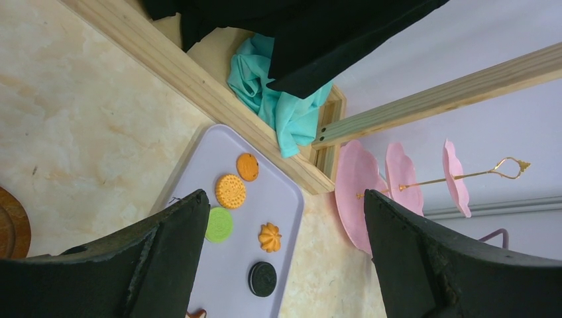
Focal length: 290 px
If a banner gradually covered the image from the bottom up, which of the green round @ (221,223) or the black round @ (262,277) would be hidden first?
The black round.
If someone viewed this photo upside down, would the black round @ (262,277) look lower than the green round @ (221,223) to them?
No.
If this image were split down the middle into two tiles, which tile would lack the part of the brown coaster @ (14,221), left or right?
Right.
